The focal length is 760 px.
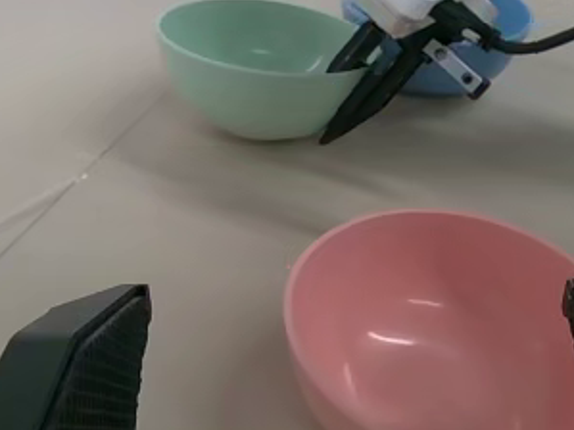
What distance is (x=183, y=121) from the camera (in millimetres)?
483

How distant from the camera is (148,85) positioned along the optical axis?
519 mm

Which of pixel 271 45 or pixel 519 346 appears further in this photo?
pixel 271 45

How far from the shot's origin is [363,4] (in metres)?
0.409

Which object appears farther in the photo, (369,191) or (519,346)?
(369,191)

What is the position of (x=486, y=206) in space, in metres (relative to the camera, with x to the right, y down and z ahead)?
(0.112, -0.005, 0.427)

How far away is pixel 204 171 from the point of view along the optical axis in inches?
17.41

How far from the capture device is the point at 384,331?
34.4cm

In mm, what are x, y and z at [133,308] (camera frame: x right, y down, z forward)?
(-19, 12, 95)

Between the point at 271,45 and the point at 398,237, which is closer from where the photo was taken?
the point at 398,237

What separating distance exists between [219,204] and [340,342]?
0.404ft

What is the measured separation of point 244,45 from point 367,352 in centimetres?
25.7

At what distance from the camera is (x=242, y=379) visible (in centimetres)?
31.9

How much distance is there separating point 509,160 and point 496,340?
0.548ft

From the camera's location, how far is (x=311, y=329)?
303 millimetres

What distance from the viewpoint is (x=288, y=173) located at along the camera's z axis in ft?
1.456

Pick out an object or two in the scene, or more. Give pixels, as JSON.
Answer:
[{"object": "green bowl", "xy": [246, 60]}]

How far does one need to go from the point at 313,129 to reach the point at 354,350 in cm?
16.8
